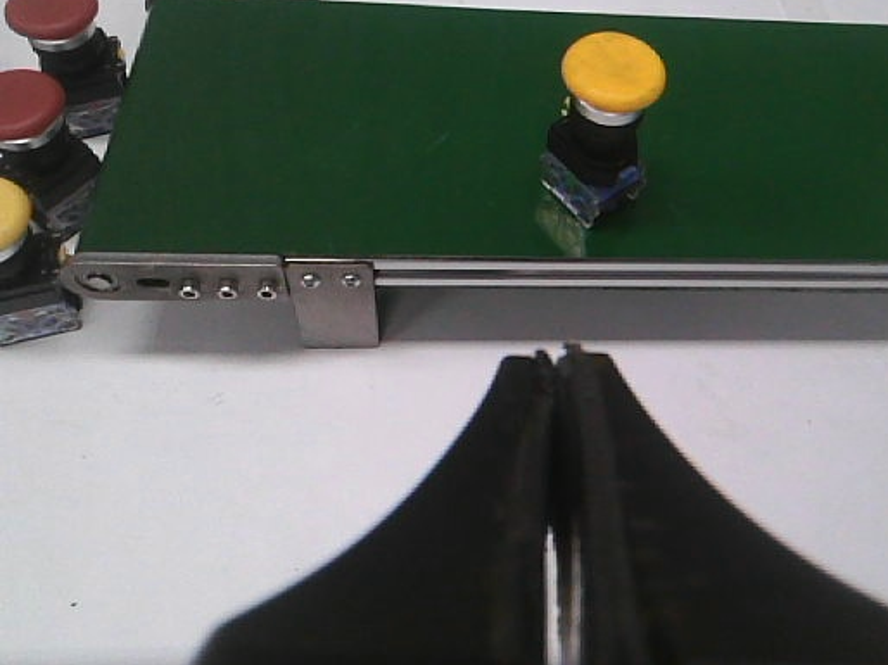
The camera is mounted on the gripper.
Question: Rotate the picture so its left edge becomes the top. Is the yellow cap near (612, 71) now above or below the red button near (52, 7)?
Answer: below

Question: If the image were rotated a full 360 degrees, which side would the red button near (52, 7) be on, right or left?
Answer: left

